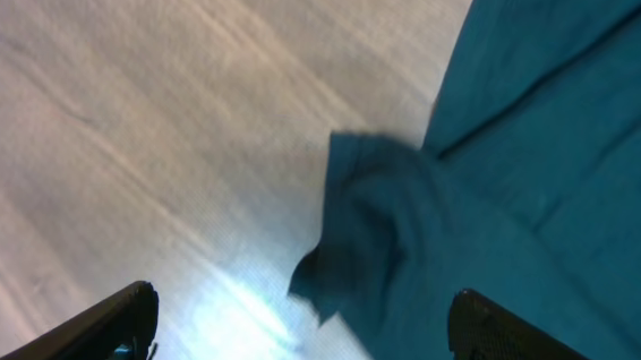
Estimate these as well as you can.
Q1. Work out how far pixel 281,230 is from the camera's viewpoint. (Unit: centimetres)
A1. 29.1

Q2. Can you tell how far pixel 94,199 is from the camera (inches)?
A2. 12.7

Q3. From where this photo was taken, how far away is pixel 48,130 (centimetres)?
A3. 32.9

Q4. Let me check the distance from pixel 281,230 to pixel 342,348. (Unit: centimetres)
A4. 10.2

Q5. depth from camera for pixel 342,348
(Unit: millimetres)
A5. 286

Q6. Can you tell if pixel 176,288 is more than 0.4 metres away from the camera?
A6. no

